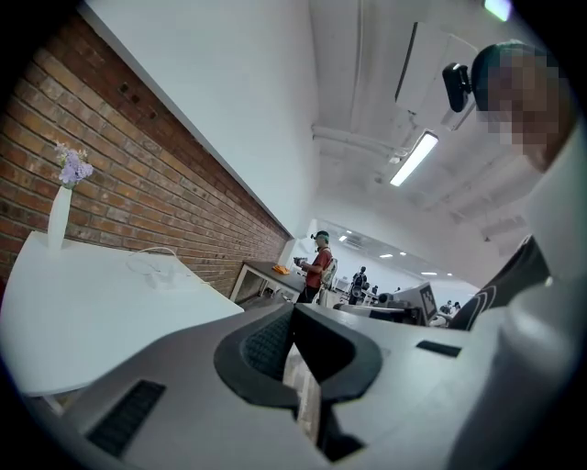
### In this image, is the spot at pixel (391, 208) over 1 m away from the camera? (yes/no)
yes

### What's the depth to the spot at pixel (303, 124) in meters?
1.43

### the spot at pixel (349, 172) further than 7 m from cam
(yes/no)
no

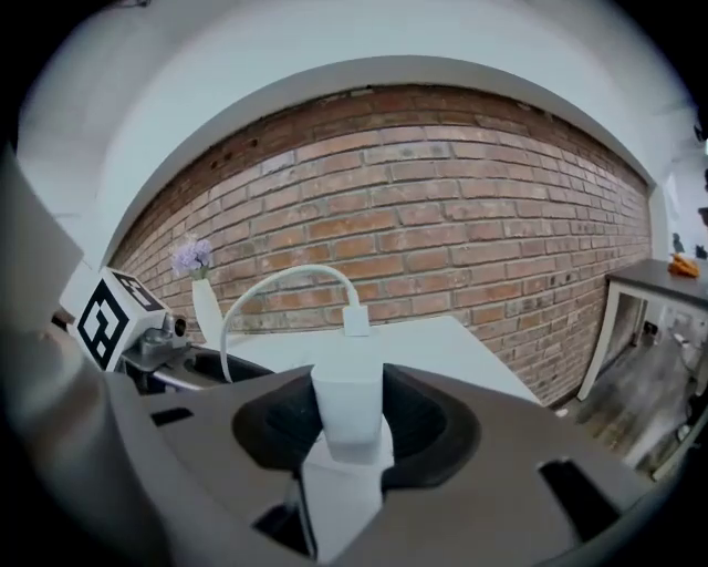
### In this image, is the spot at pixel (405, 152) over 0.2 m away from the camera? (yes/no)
yes

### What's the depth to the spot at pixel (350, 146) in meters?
0.39

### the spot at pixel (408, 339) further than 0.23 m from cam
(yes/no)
yes

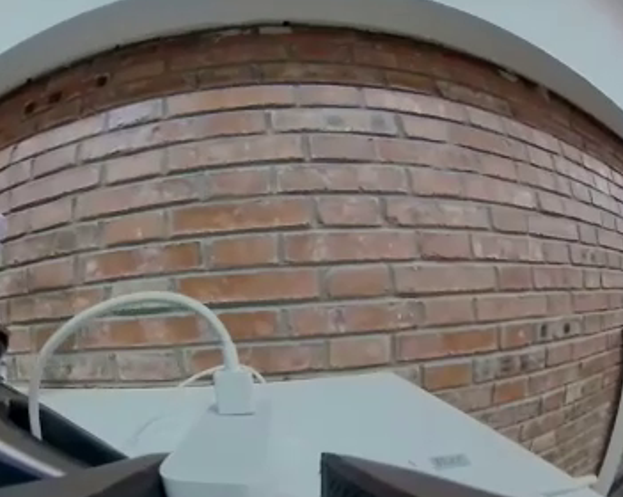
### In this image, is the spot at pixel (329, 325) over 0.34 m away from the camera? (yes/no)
yes

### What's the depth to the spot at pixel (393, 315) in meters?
0.46

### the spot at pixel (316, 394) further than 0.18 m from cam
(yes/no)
yes

